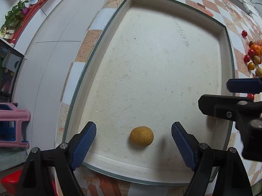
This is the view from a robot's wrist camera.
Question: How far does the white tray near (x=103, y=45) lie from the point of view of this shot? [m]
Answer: around 0.142 m

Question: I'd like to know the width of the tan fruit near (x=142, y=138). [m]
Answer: around 0.027 m

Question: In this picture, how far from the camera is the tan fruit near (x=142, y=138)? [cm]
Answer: around 11.2 cm

